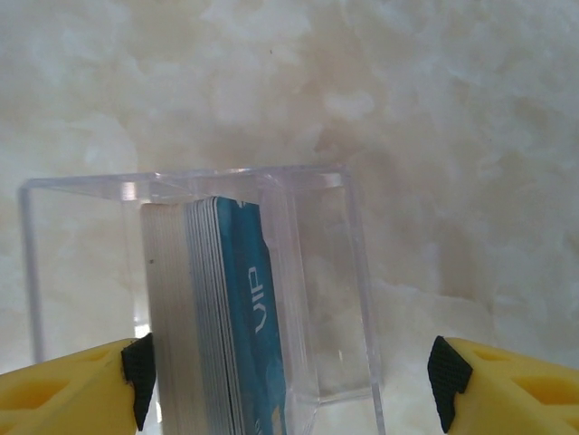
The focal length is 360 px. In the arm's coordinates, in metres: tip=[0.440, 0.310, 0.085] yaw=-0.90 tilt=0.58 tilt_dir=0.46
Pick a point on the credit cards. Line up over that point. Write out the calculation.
Credit cards: at (227, 317)
Spot straight below the gripper: (280, 334)
Offset right in the picture: about -0.018 m
Offset up in the picture: about 0.010 m
Picture right, in the arm's axes = (cos(yaw), sin(yaw)) = (cos(-0.90), sin(-0.90)) = (0.622, -0.783)
Picture up, in the arm's axes = (-sin(yaw), cos(yaw)) = (0.783, 0.622)
Move = offset right * picture right + offset up * picture up = -0.018 * (0.622, -0.783) + 0.010 * (0.783, 0.622) = (-0.003, 0.020) m
Goal = tip + move = (0.440, 0.310) + (-0.003, 0.020) = (0.437, 0.330) m
Length of the move = sqrt((-0.003)^2 + 0.020^2) = 0.02022 m
Already lined up (within 0.02 m)? 0.02022 >= 0.02, so no
